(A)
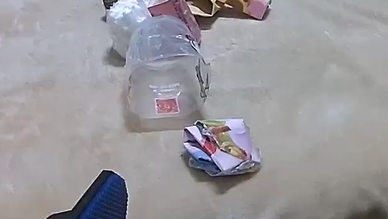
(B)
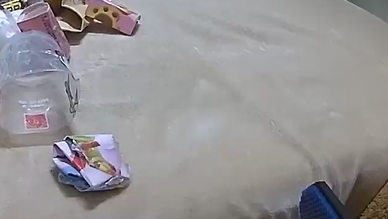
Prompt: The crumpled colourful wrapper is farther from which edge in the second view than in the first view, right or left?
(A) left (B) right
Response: B

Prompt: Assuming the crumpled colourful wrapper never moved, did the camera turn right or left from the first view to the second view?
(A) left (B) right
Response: B

